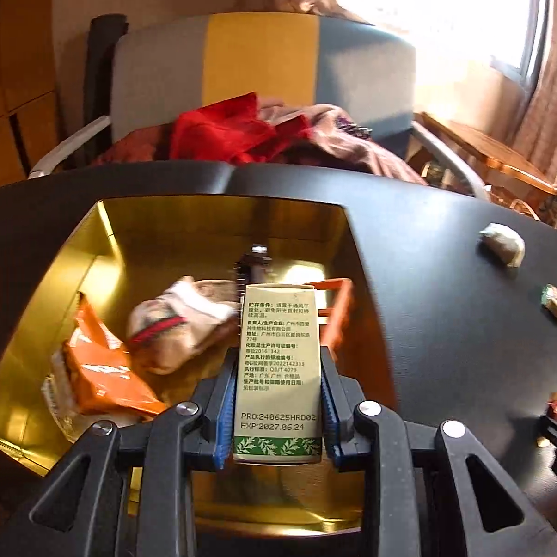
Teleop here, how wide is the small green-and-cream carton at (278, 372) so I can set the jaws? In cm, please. Roughly 3.0 centimetres.
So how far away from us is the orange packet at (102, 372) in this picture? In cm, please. Roughly 13.0 centimetres.
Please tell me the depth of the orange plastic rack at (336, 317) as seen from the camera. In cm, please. Roughly 19.0 centimetres.
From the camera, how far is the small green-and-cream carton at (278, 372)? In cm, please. Roughly 9.7 centimetres.
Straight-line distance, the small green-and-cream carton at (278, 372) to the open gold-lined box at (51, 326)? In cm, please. Roughly 23.0 centimetres.
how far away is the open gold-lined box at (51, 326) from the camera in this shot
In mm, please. Roughly 198 millimetres.
